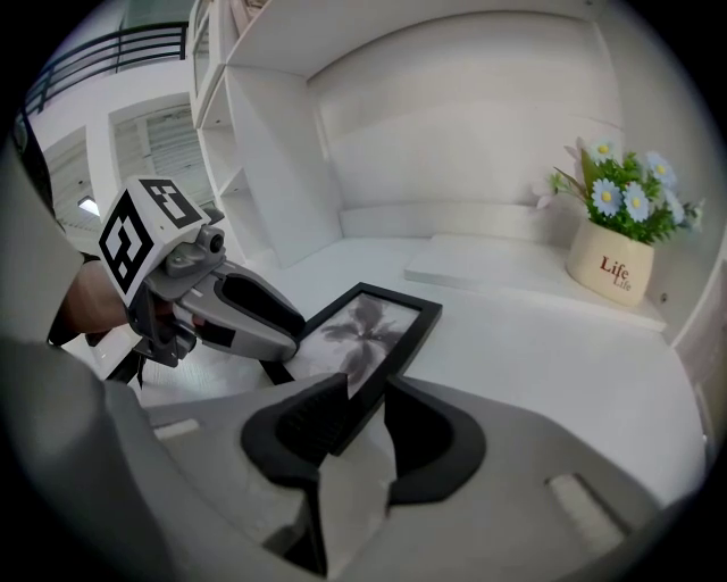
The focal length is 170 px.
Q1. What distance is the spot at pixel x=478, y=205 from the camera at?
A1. That's 290 millimetres.

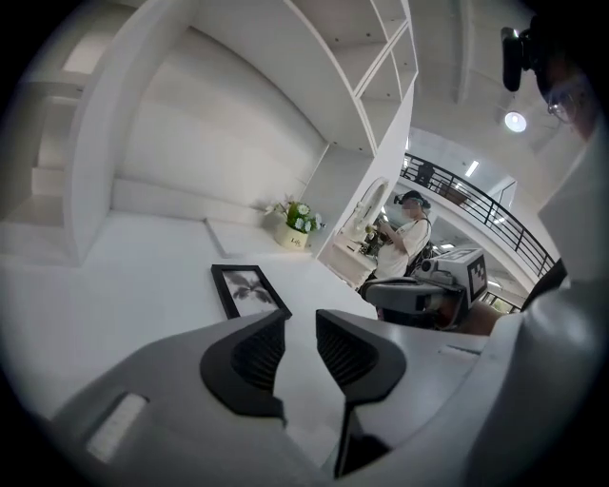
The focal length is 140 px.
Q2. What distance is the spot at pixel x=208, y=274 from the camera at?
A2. That's 256 millimetres.

